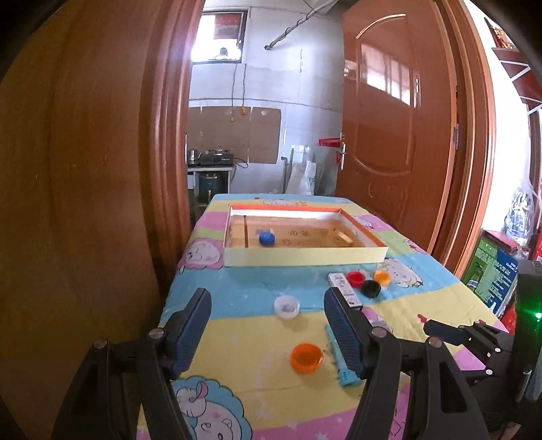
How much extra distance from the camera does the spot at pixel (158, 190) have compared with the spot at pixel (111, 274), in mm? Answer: 137 millimetres
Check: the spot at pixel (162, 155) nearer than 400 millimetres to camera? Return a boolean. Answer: true
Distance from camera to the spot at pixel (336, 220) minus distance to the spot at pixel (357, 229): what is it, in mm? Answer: 77 millimetres
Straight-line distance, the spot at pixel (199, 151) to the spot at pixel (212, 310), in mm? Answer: 2260 millimetres
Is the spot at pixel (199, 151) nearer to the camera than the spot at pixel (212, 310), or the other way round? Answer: the spot at pixel (212, 310)
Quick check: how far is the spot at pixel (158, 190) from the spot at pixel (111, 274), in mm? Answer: 174 millimetres
